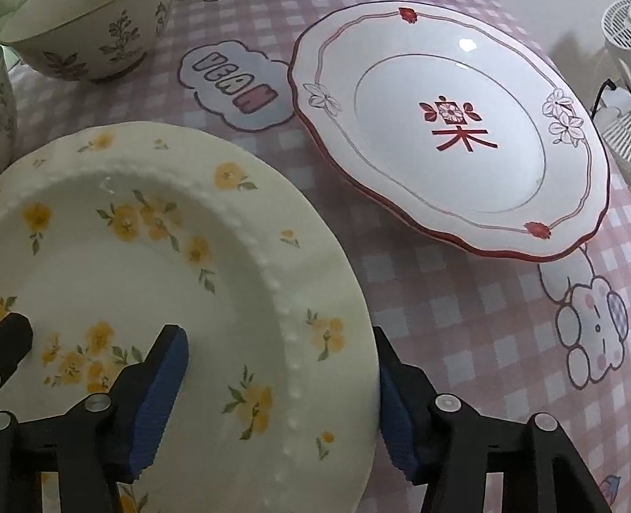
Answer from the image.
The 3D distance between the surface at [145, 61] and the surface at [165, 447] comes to 22.6 cm.
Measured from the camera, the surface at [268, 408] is 9.8 cm away.
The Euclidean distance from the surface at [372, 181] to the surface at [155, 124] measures 8.9 cm.
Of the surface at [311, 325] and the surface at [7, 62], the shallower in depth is the surface at [311, 325].
